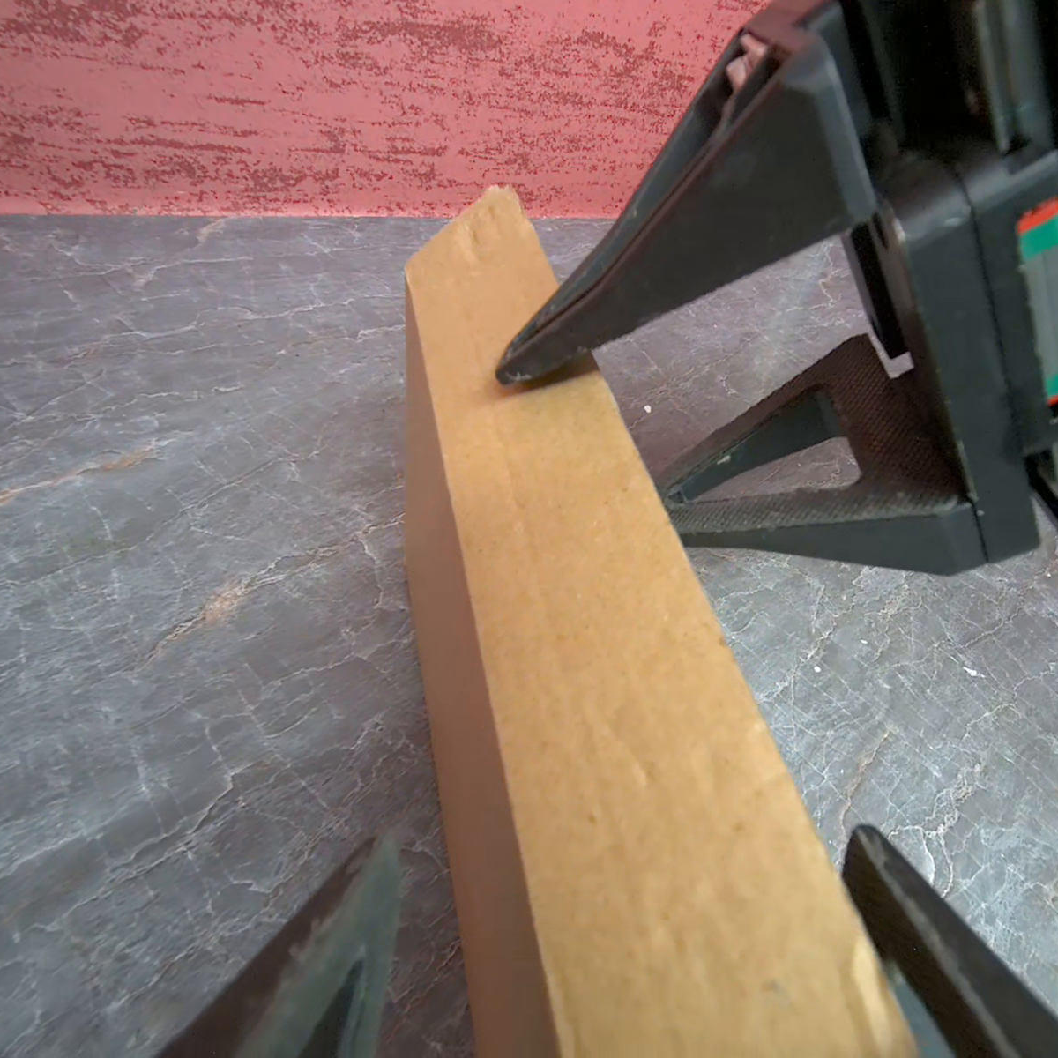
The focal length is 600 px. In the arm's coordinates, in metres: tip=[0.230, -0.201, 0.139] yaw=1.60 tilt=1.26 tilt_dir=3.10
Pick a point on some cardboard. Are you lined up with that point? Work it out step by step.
Cardboard: pixel (657, 916)
Going straight down, the gripper lands at: (613, 870)
Error right in the picture ≈ 0.001 m
Error up in the picture ≈ -0.010 m
Picture right, in the arm's axes = (cos(yaw), sin(yaw)) = (cos(1.60), sin(1.60)) = (-0.029, 1.000)
Picture up, in the arm's axes = (-sin(yaw), cos(yaw)) = (-1.000, -0.029)
Move = error right × picture right + error up × picture up = 0.001 × (-0.029, 1.000) + (-0.010) × (-1.000, -0.029) = (0.010, 0.001) m
Target = tip + move = (0.230, -0.201) + (0.010, 0.001) = (0.240, -0.200) m
Distance to move = √(0.010² + 0.001²) = 0.010 m
Lined up (within 0.02 m)? 0.010 < 0.02, so yes
